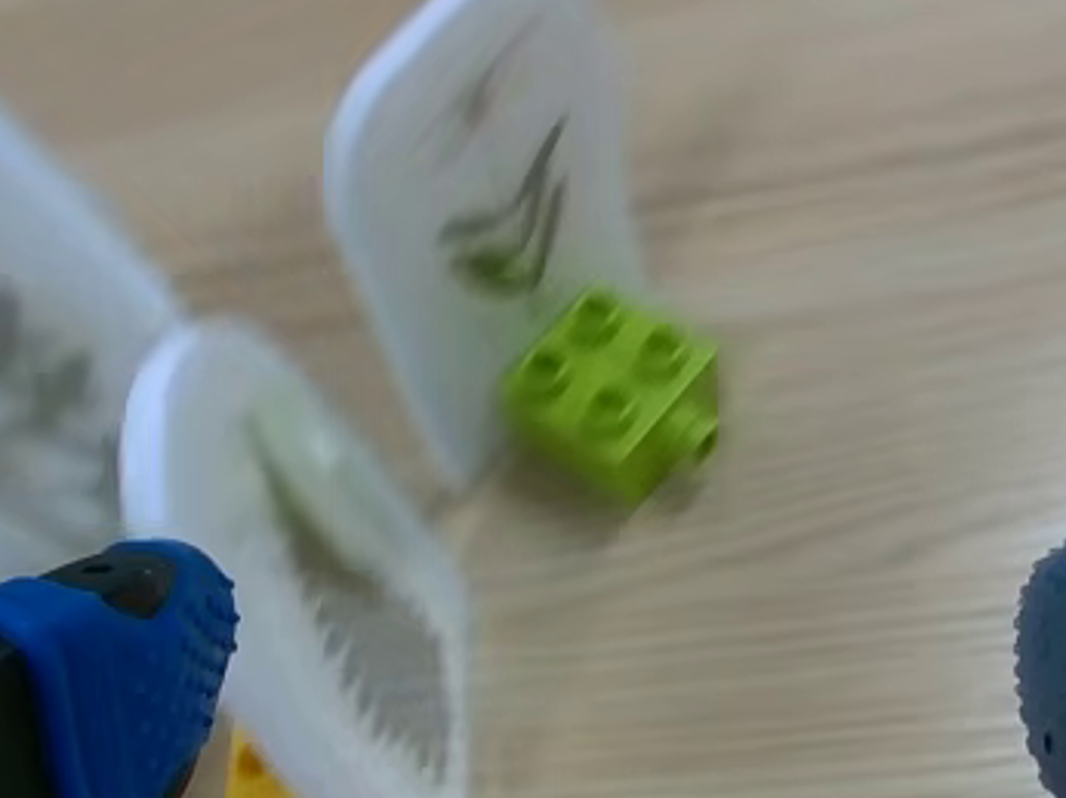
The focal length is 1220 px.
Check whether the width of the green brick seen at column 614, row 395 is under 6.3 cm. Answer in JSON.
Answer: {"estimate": true}
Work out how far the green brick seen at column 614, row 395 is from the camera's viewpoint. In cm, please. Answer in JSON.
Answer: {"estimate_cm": 22.5}
